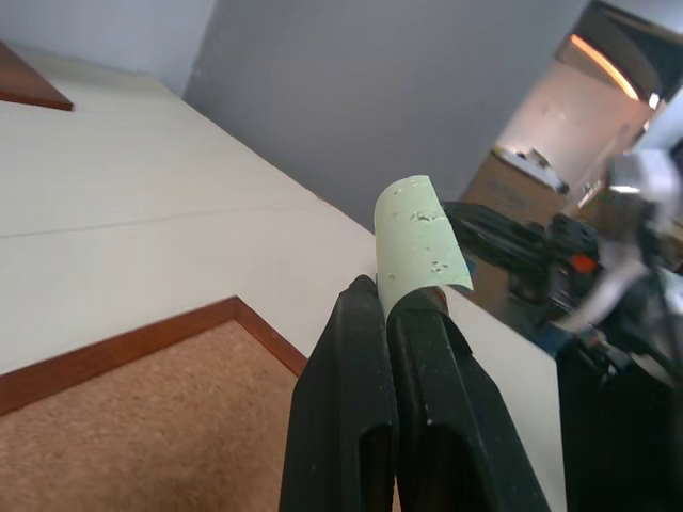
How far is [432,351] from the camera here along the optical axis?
6.6 centimetres

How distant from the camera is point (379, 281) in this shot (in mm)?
88

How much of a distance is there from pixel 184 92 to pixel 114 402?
0.775 m

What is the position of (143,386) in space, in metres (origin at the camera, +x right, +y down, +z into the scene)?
(-0.098, 0.063, 0.206)

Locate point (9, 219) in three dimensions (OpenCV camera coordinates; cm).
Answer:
(-21.7, -2.6, 27.0)

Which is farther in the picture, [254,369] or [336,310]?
[254,369]

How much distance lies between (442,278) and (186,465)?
0.161 m

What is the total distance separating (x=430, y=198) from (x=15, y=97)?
48.3 centimetres

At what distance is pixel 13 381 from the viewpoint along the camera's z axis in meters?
0.176

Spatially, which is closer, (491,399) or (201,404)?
(491,399)

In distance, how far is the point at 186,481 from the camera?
178 mm

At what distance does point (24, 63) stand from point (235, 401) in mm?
514

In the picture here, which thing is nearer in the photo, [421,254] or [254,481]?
[421,254]

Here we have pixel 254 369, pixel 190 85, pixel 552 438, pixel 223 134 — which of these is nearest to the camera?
pixel 254 369

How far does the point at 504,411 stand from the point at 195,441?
174 millimetres

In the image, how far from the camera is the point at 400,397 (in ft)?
0.207

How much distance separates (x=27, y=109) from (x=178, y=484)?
1.380 feet

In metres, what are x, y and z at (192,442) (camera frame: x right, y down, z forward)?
(-0.070, 0.086, 0.195)

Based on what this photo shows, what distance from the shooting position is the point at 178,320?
0.838 ft

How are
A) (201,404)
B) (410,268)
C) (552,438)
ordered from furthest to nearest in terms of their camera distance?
(552,438) > (201,404) > (410,268)

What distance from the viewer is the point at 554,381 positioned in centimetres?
51.2

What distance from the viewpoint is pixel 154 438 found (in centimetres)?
18.7

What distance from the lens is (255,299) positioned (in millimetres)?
333
